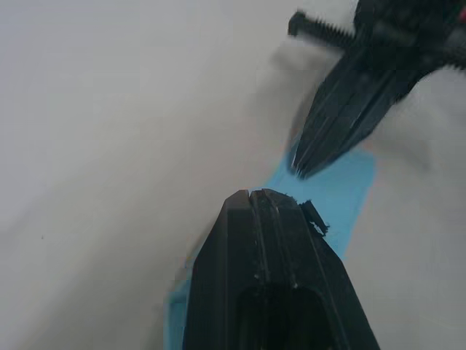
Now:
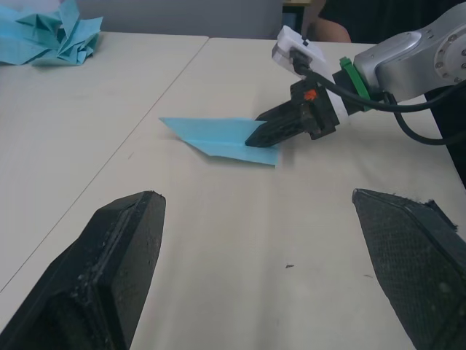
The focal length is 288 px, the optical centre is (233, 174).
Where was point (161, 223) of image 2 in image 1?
on the gripper
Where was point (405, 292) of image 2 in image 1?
on the gripper
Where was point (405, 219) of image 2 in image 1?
on the gripper
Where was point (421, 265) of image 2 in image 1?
on the gripper
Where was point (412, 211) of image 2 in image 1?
on the gripper
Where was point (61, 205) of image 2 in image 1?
out of view
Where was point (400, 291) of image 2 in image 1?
on the gripper
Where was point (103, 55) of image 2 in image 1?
out of view
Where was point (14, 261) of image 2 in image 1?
out of view
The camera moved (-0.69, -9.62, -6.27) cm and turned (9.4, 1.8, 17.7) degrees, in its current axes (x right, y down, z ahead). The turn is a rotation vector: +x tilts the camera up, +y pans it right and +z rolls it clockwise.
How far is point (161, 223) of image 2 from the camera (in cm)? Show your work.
Same point in image 1: it moves with the camera, so can't triangulate
Depth by eye ~ 9.5 cm
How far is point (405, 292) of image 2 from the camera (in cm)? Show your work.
Same point in image 1: it moves with the camera, so can't triangulate
Depth by eye ~ 7.2 cm
